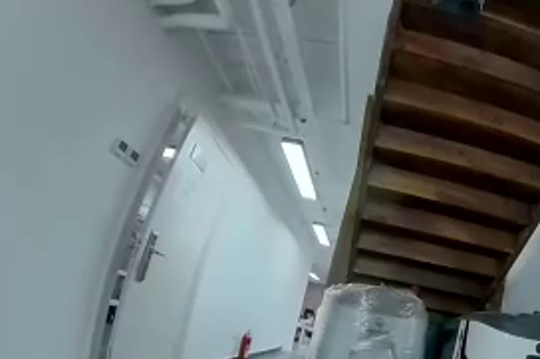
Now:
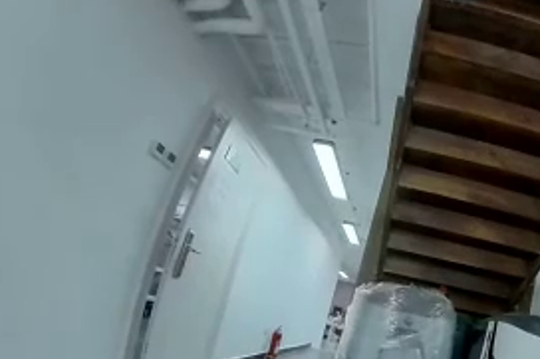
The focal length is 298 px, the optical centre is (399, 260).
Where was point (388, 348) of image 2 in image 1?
[359, 349]
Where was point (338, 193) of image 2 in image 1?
[307, 193]
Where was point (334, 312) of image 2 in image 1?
[305, 314]
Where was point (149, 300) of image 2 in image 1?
[112, 305]
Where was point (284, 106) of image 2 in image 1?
[252, 103]
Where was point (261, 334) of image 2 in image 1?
[229, 338]
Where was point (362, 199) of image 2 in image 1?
[332, 199]
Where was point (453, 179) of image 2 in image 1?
[423, 178]
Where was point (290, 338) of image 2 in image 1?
[260, 341]
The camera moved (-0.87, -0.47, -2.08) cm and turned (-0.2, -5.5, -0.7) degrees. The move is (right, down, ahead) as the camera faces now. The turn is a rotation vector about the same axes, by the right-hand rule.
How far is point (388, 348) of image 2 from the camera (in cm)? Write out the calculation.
Same point in image 1: (359, 349)
Lens distortion: small
Without the rotation = (359, 349) rotated by (0.2, 5.5, 0.7) degrees = (387, 347)
Disparity in x = 387 - 388 = -1 px, too small to triangulate
Estimated depth ≈ 129.9 cm
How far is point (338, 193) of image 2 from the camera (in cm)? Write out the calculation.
Same point in image 1: (307, 193)
Lens distortion: small
Without the rotation = (307, 193) rotated by (0.2, 5.5, 0.7) degrees = (338, 193)
Disparity in x = 338 - 338 = 0 px, too small to triangulate
Estimated depth ≈ 341.1 cm
